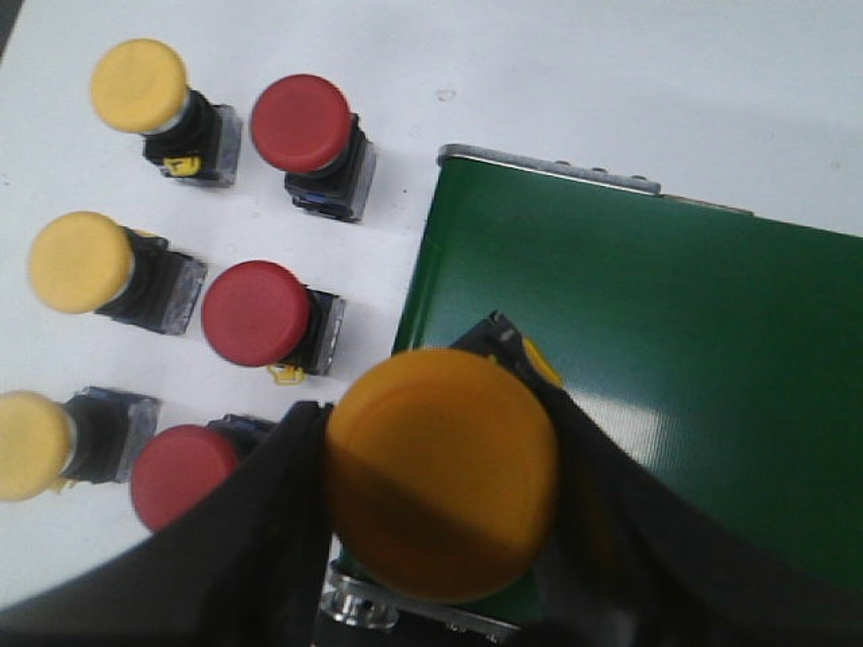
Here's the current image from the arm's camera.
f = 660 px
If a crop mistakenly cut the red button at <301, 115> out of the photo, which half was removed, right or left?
Left
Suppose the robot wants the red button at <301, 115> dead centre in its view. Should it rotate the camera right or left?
Left
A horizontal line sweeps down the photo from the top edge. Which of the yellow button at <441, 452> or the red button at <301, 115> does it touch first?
The red button
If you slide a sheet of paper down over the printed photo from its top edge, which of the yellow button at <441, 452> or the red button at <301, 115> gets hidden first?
The red button
